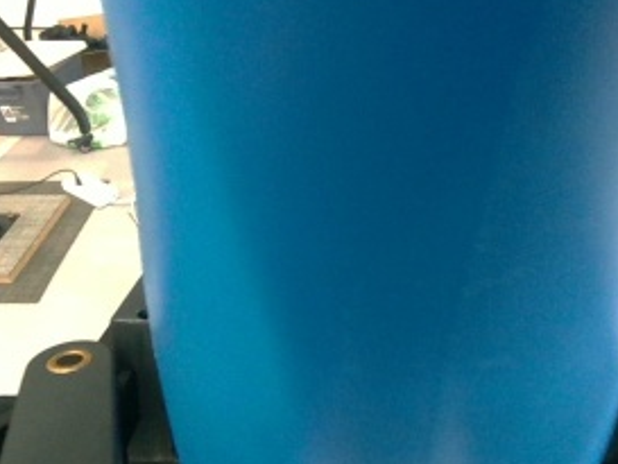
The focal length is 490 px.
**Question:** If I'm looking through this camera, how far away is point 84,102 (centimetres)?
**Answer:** 214.5

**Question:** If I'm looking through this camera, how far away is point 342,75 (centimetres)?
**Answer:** 3.9

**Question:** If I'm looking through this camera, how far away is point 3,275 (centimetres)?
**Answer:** 144.3

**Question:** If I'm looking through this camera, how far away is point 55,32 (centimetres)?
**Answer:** 267.9

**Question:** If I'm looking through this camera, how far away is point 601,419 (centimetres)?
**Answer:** 6.3

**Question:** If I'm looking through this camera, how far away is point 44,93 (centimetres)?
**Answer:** 211.8

